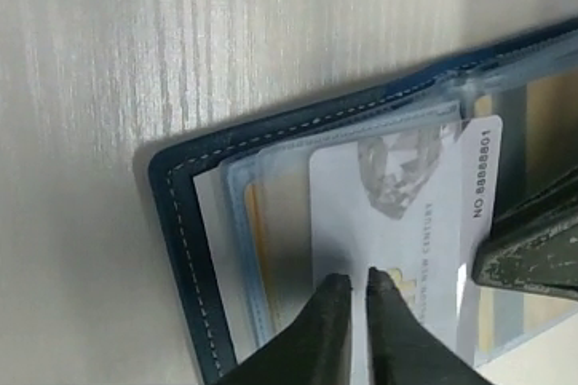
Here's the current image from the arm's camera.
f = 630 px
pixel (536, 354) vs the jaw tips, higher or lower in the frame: lower
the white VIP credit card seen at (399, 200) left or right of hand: right
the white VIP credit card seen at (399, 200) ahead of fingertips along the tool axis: 2.1 cm
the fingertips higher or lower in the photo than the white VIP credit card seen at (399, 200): lower
